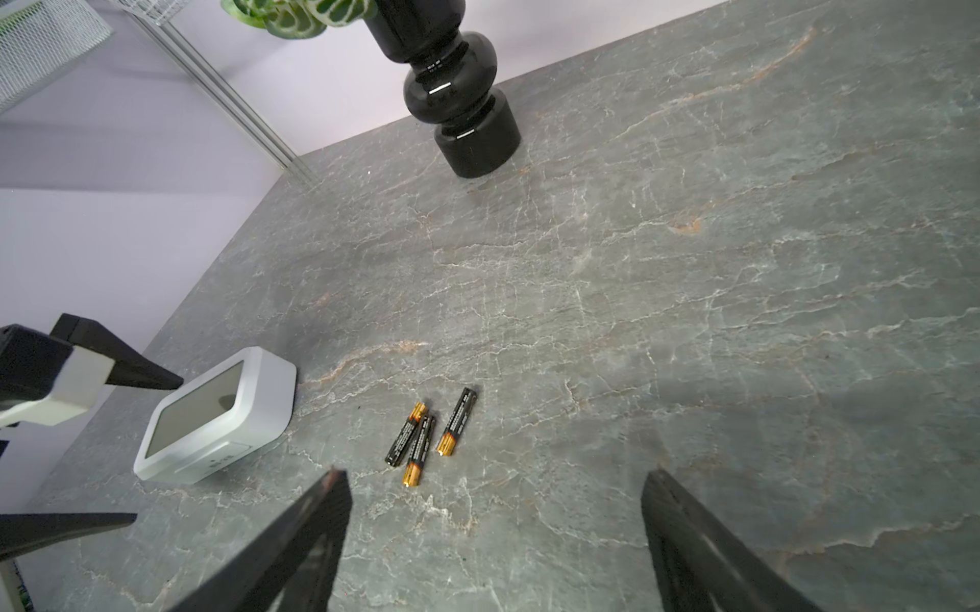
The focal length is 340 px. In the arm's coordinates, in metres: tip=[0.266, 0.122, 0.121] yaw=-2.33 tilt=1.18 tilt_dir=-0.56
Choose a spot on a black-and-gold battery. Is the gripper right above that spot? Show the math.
Black-and-gold battery: pixel (396, 453)
Going straight down, the gripper lands at: (590, 538)
Offset right in the picture ~ -0.127 m
Offset up in the picture ~ 0.051 m
Picture right, in the arm's axes = (cos(yaw), sin(yaw)) = (cos(-2.33), sin(-2.33)) = (-0.688, -0.725)
Picture up, in the arm's axes = (-sin(yaw), cos(yaw)) = (0.725, -0.688)
Move = offset right * picture right + offset up * picture up = -0.127 * (-0.688, -0.725) + 0.051 * (0.725, -0.688) = (0.124, 0.057) m
Target = tip + move = (0.266, 0.122) + (0.124, 0.057) = (0.390, 0.179) m
Distance to move = sqrt(0.124**2 + 0.057**2) = 0.136 m
Lined up (within 0.02 m)? 0.136 >= 0.02, so no
